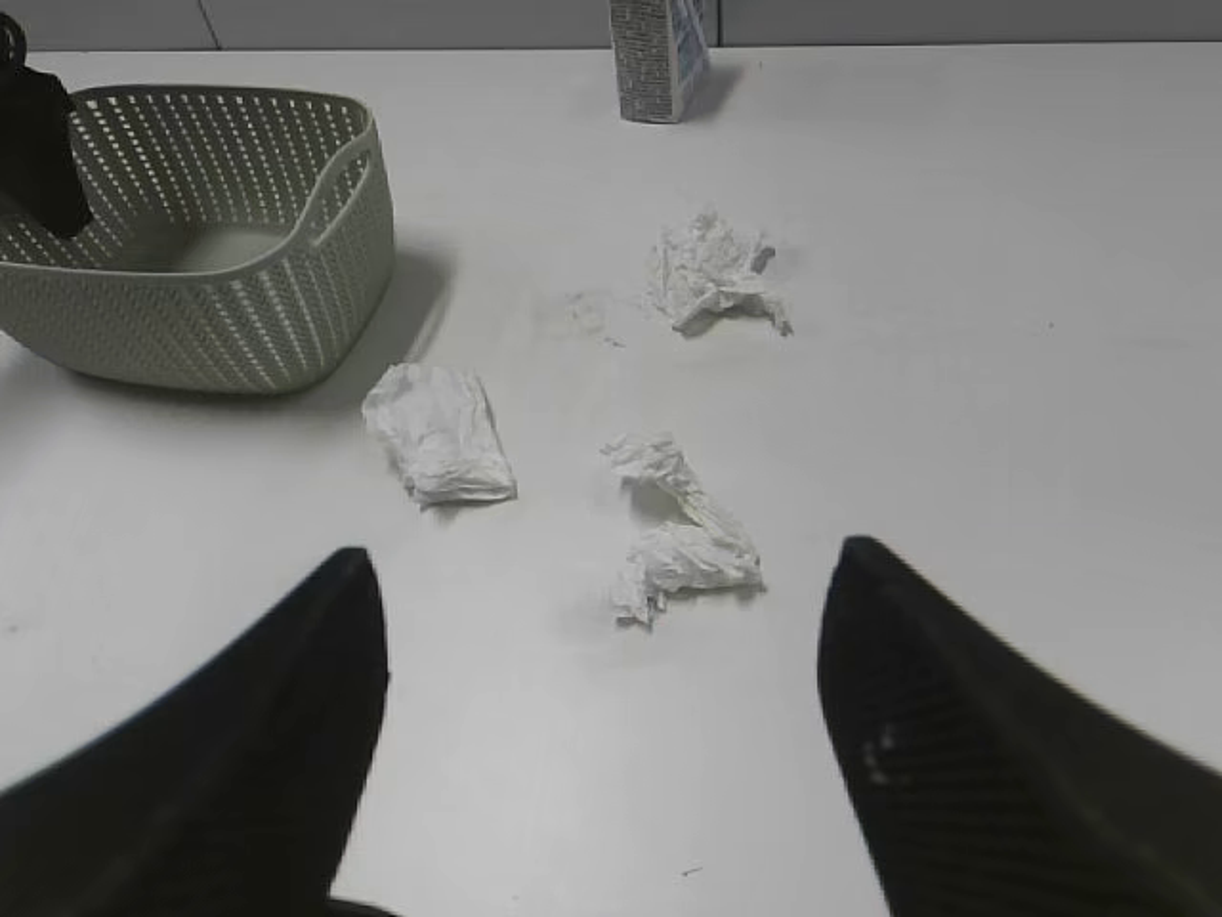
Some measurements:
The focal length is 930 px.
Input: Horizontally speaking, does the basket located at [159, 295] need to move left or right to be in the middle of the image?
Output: Right
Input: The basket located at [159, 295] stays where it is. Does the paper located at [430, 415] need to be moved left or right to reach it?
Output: Left
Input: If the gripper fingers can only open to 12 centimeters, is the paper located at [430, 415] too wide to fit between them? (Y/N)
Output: N
